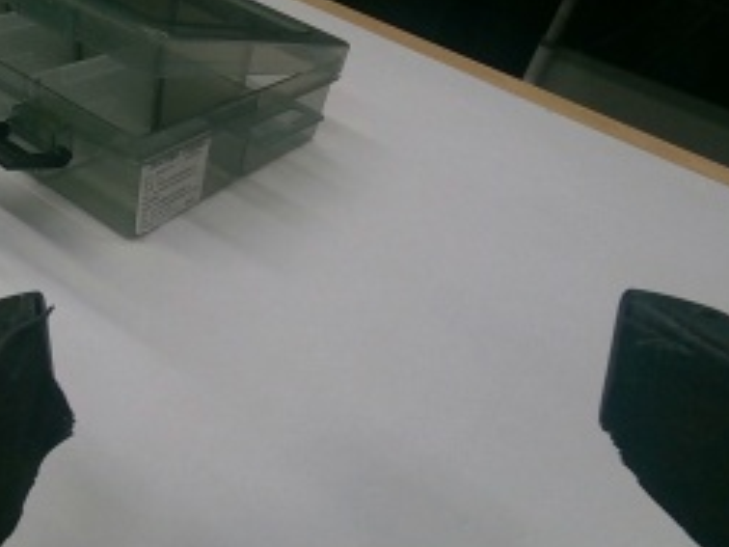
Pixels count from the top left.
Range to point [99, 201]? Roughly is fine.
21 centimetres.
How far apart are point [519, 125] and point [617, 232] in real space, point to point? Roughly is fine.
10 centimetres.
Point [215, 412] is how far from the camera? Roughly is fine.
17 centimetres.
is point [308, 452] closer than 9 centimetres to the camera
No.
